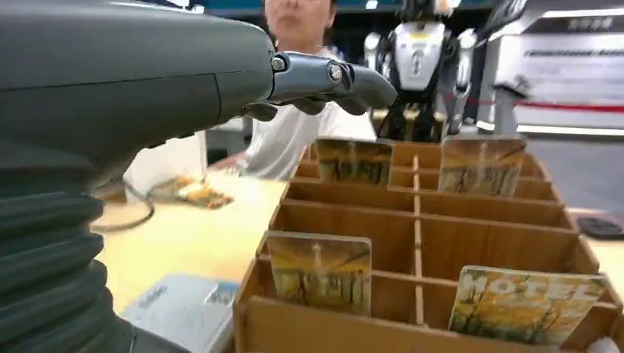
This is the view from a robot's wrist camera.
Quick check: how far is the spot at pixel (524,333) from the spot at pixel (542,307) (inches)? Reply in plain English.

Roughly 0.8 in in a straight line.

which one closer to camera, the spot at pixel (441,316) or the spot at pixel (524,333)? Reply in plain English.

The spot at pixel (524,333).

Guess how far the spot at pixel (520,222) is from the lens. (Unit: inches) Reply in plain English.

Estimated at 8.6 in.

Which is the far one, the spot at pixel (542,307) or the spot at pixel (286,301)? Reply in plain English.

The spot at pixel (286,301), I'd say.

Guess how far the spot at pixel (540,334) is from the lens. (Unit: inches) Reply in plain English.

Roughly 5.8 in.

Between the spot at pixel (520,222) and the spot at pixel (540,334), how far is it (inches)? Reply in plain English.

It comes to 3.6 in.

